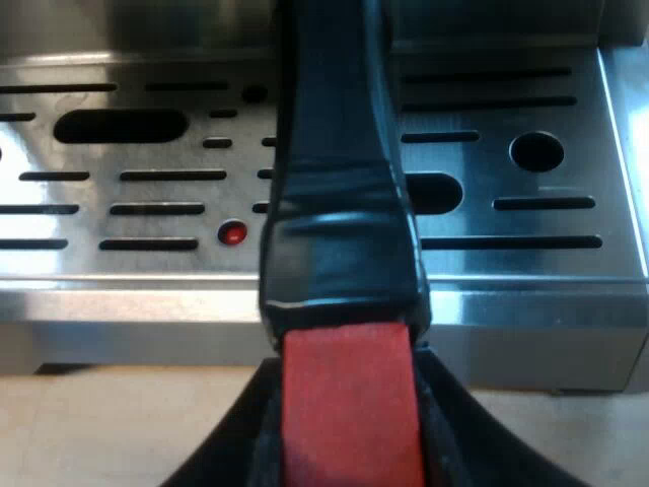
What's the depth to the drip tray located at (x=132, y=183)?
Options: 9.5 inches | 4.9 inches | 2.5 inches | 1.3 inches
9.5 inches
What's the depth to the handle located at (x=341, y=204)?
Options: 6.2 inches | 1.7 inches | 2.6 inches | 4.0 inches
4.0 inches
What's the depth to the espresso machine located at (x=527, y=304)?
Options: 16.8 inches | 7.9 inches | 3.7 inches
7.9 inches
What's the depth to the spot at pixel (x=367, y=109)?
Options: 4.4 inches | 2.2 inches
4.4 inches
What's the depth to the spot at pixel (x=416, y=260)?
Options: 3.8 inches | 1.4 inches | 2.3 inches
3.8 inches
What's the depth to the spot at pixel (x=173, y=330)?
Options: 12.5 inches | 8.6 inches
8.6 inches
